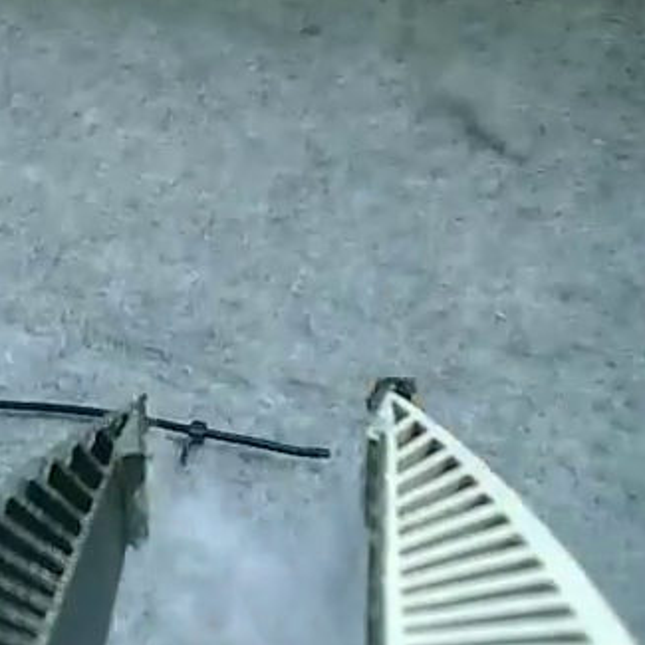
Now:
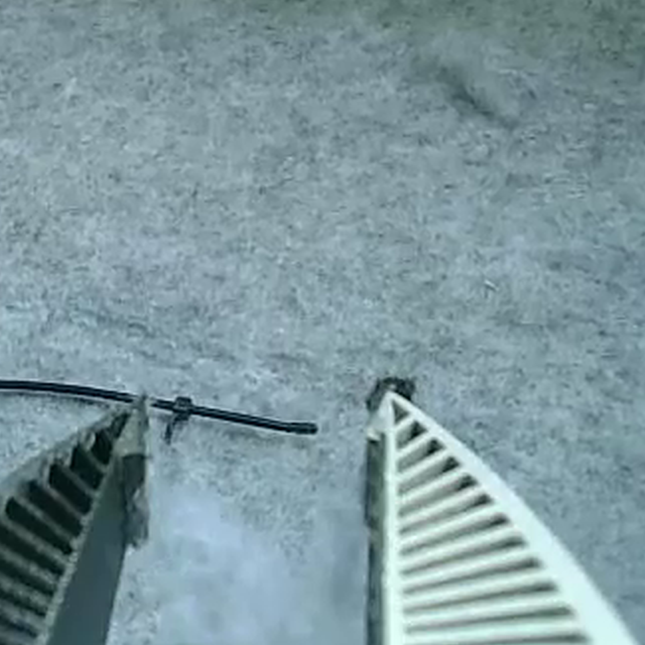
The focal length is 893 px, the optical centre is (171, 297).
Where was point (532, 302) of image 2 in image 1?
[541, 332]
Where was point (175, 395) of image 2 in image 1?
[191, 419]
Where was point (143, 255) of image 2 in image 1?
[160, 281]
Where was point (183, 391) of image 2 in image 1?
[198, 415]
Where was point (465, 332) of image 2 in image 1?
[475, 361]
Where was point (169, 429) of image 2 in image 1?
[185, 452]
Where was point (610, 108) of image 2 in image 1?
[618, 144]
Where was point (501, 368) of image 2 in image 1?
[510, 396]
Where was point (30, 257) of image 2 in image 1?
[50, 282]
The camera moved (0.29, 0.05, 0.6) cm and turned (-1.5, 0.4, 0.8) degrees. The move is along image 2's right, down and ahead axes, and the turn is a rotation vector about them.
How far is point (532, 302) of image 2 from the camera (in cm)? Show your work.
Same point in image 1: (541, 332)
Lens distortion: small
Corrected for the turn = (541, 332) rotated by (1.5, -0.4, -0.8) degrees = (534, 303)
Disparity in x = 534 - 532 = 2 px, too small to triangulate
Estimated depth ≈ 23.4 cm
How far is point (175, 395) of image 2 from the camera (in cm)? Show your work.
Same point in image 1: (191, 419)
Lens distortion: small
Corrected for the turn = (191, 419) rotated by (1.5, -0.4, -0.8) degrees = (186, 395)
Disparity in x = 186 - 175 = 11 px
Pixels from centre = 186 - 171 = 15 px
Depth = (focal length × move right - pixels from centre × move ahead) / disparity = (893 × 0.29 - 15 × 0.6) / 11 = (258.97 - 9) / 11 = 249.97 / 11 = 22.7 cm
